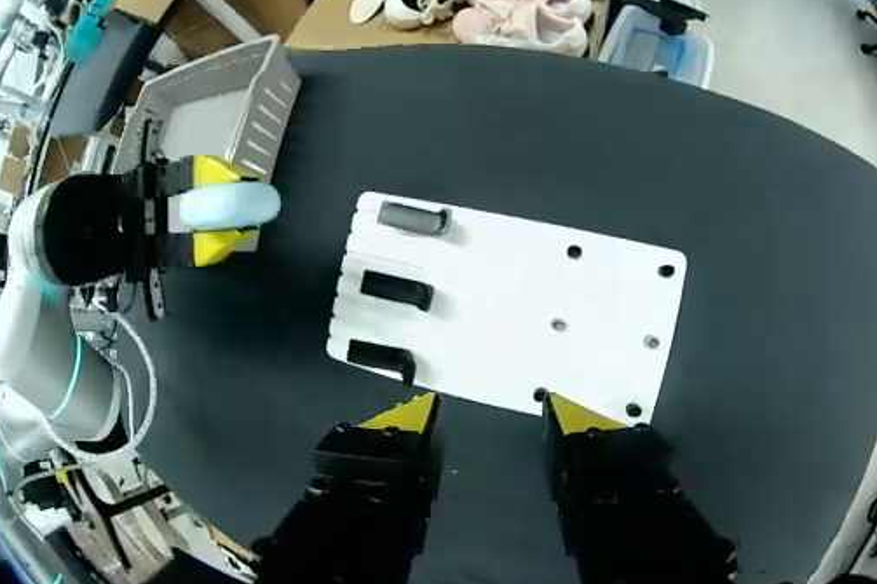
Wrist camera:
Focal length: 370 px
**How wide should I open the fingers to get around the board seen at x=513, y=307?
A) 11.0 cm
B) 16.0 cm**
B

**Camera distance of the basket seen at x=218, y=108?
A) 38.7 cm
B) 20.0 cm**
A

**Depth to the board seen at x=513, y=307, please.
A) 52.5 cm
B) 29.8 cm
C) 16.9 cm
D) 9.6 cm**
B

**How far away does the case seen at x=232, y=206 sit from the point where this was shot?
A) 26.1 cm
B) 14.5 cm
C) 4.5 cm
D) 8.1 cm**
B

